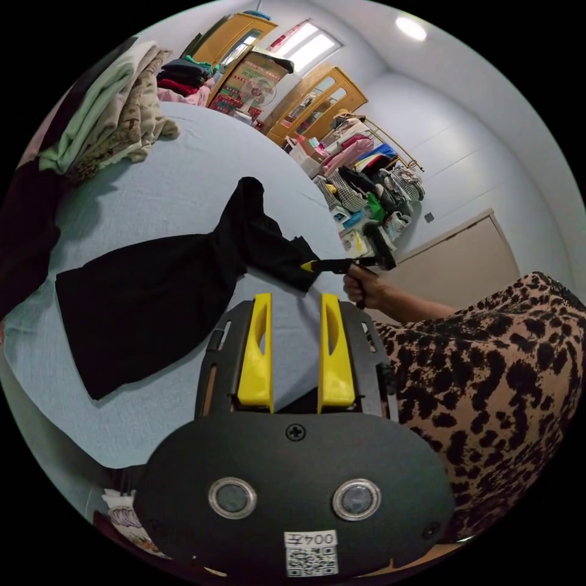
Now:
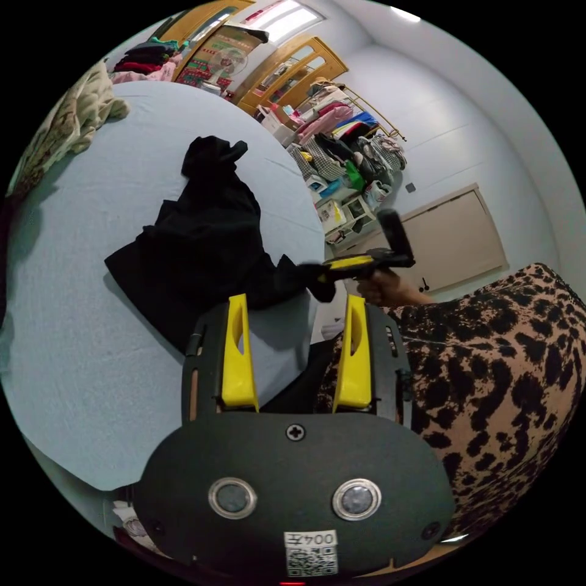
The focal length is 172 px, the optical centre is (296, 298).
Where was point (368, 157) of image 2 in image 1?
[389, 188]
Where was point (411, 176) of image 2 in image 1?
[430, 205]
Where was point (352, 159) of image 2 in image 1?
[373, 190]
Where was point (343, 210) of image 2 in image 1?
[365, 240]
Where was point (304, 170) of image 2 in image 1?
[329, 201]
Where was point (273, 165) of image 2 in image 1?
[307, 199]
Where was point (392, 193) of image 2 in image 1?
[412, 223]
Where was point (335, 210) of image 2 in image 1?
[357, 240]
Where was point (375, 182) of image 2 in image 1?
[395, 213]
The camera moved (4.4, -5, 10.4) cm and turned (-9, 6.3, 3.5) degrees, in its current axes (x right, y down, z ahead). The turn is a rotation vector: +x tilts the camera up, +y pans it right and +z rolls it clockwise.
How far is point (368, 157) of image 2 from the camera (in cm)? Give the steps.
Same point in image 1: (389, 188)
Lens distortion: too large to triangulate
Depth by eye ≈ 182.3 cm
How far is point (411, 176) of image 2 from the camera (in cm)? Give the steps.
Same point in image 1: (430, 205)
Lens distortion: too large to triangulate
Depth by eye ≈ 201.0 cm
